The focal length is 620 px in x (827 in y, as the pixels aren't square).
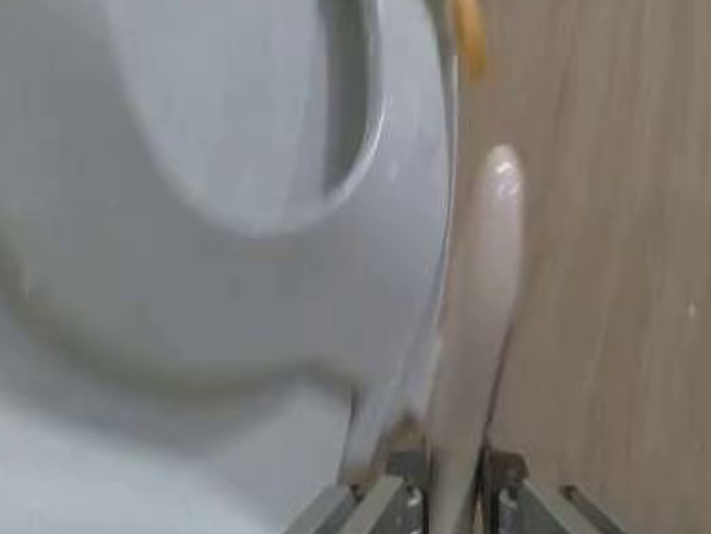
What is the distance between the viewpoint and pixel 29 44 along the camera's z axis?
308 millimetres

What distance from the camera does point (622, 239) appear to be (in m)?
0.715

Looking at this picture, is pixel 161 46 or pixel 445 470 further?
pixel 161 46

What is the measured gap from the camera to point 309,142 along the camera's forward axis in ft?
1.579

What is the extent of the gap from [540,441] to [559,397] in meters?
0.045

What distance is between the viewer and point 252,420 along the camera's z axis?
425mm

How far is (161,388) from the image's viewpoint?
1.262 ft

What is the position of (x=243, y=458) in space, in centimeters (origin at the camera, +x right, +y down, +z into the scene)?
(-7.4, 9.5, 42.1)

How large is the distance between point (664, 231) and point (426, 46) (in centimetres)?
35.2

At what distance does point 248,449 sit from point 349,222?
0.133 m

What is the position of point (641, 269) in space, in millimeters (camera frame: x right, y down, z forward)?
(331, 2, 687)

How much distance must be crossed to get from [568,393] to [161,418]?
0.484 metres

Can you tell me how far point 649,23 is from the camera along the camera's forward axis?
0.777m

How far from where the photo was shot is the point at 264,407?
427 mm

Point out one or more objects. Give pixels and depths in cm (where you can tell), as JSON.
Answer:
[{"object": "raised seat", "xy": [199, 98], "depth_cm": 43.5}, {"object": "handle", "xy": [481, 296]}]

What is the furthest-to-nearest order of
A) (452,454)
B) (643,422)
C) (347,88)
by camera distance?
(643,422), (347,88), (452,454)

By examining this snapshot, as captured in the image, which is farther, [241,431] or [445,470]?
[241,431]

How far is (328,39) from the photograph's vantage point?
50.5cm
